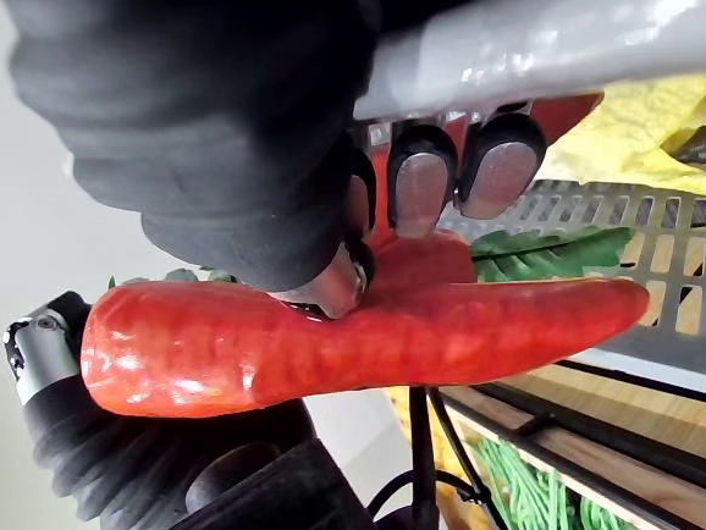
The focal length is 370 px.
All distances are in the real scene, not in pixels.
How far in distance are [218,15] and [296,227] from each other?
0.110ft

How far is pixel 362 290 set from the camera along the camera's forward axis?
0.125 metres

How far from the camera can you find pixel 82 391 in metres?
0.168

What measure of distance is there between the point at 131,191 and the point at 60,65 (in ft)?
0.067

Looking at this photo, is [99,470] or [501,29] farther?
[99,470]

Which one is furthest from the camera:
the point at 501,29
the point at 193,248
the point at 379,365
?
the point at 379,365

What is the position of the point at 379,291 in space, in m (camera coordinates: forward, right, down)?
(0.143, 0.010, 0.010)

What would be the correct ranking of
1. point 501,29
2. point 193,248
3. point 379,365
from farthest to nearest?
point 379,365, point 193,248, point 501,29

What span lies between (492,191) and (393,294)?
0.176ft

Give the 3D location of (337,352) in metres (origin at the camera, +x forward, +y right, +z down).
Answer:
(0.127, -0.005, 0.030)

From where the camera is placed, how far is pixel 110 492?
15.5 cm

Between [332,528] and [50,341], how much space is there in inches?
6.27

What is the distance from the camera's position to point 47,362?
0.173m

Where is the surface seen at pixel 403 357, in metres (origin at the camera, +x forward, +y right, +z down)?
(0.128, 0.018, 0.032)

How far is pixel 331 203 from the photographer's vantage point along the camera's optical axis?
71 millimetres

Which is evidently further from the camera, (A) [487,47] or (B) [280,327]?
(B) [280,327]

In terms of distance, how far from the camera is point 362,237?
0.115 m

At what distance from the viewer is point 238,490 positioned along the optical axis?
0.414ft

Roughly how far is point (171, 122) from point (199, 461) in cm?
16.3

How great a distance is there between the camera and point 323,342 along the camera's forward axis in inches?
4.99

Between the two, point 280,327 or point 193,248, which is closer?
point 193,248

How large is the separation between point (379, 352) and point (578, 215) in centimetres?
24.0

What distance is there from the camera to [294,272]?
0.082m
